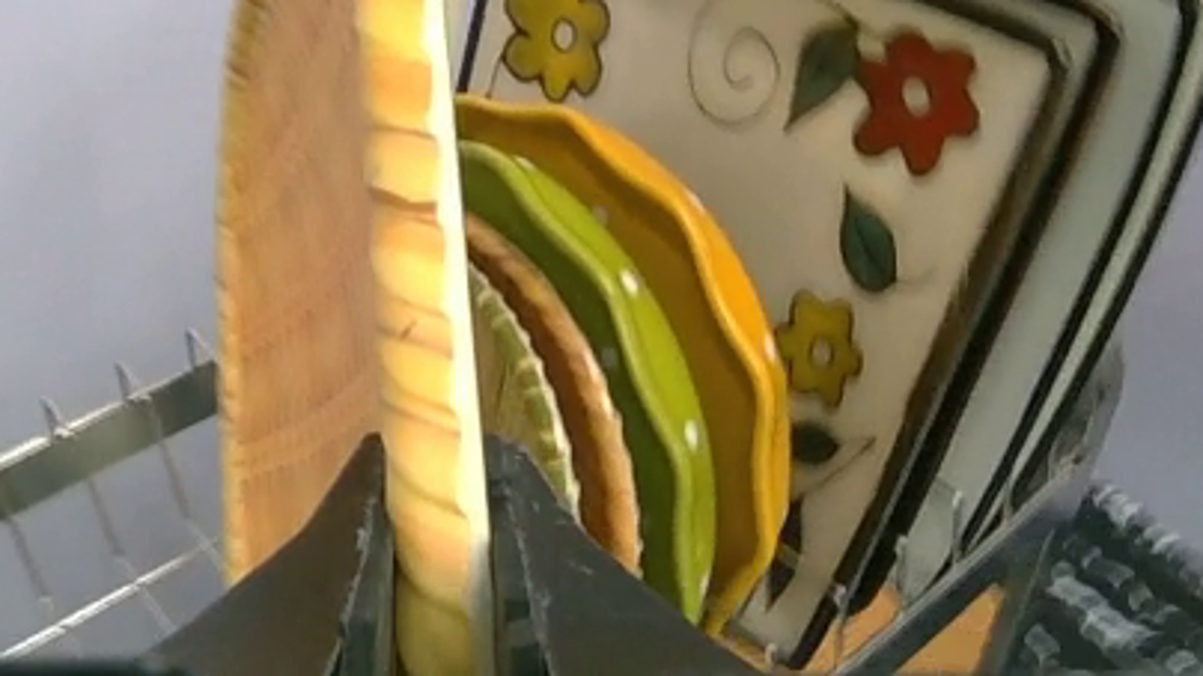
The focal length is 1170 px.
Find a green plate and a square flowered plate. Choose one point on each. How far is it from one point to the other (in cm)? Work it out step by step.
Green plate: pixel (510, 195), depth ~ 31.4 cm
Square flowered plate: pixel (847, 108), depth ~ 33.0 cm
Offset across the image ~ 10.0 cm
Depth offset = 33.0 - 31.4 = 1.6 cm
Distance = sqrt(offset across the image**2 + depth offset**2) = sqrt(10.0**2 + 1.6**2) = 10.1 cm
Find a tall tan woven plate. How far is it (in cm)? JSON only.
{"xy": [293, 346], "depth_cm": 23.7}
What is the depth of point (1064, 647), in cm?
76.3
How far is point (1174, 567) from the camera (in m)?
0.811
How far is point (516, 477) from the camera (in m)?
0.124
